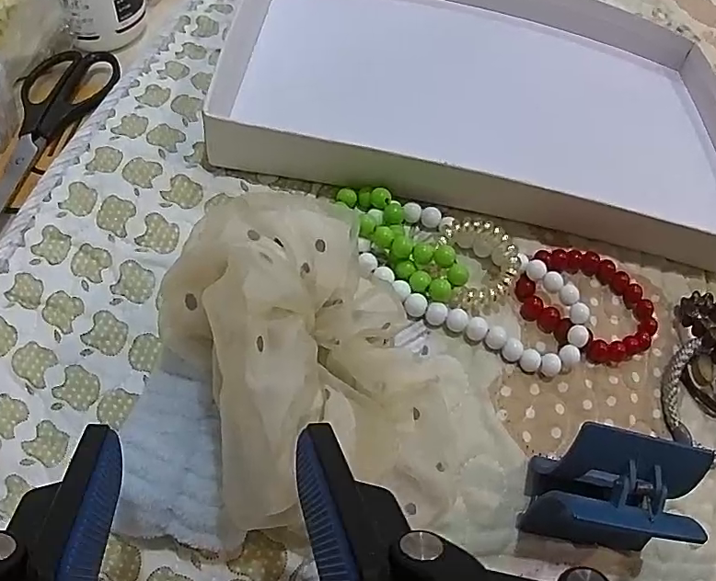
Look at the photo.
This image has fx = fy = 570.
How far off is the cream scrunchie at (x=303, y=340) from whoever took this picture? 153 mm
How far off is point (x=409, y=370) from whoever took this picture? 198 mm
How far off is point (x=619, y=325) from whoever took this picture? 254 mm
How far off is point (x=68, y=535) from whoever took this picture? 73 mm
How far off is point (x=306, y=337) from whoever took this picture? 155 mm
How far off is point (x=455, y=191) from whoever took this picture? 256 mm
